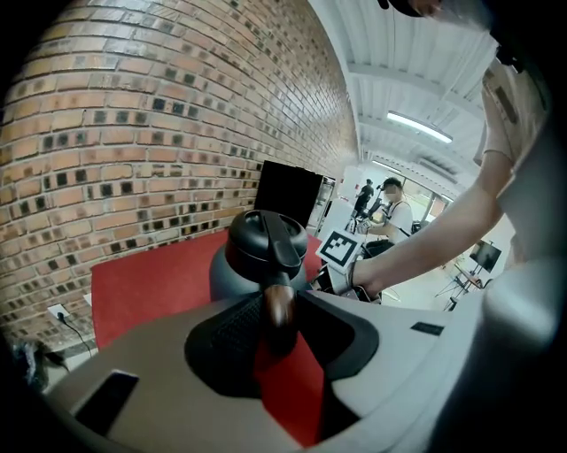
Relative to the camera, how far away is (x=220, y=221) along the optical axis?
77.9 cm

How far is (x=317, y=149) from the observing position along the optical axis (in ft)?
4.671

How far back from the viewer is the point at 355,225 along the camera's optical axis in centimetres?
253.9

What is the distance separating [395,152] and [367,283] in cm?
551.7

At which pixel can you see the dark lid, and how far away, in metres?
(263, 243), 0.111 metres

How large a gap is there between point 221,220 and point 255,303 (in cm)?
78.1

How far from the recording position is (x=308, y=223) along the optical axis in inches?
30.29

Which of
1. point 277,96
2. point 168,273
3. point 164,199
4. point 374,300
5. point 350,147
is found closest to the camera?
point 374,300

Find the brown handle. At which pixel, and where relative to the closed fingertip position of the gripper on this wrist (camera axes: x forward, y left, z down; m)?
(279, 305), offset (-0.020, 0.007, 0.010)

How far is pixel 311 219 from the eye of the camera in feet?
2.578

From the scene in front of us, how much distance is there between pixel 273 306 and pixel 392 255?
8.15 inches

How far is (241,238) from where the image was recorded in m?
0.110

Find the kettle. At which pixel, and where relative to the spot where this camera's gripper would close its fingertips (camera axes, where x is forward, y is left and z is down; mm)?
(222,275), offset (7, 61, -1)

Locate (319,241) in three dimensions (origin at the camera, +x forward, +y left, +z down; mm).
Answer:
(661, -207, 103)

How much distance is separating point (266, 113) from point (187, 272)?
2.861 feet

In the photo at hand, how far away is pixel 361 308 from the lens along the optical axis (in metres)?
0.062

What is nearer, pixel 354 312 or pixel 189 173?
pixel 354 312

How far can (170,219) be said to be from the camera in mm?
519

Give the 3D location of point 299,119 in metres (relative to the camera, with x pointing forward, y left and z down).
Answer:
(0.923, -0.172, -0.832)

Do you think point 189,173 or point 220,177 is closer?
point 189,173
